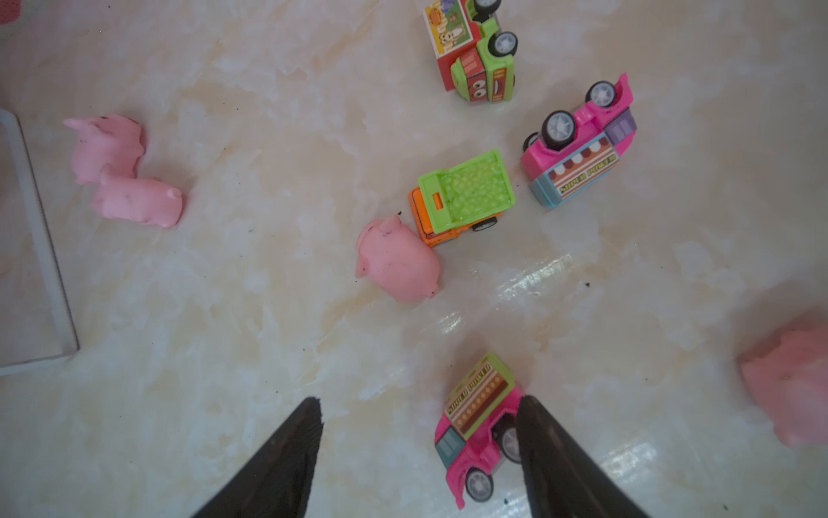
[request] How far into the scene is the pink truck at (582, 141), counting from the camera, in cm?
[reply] 12.4 cm
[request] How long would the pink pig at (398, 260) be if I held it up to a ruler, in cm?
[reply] 4.3 cm
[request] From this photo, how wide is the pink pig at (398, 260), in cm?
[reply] 2.9 cm
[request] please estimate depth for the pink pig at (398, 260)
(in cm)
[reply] 13.3 cm
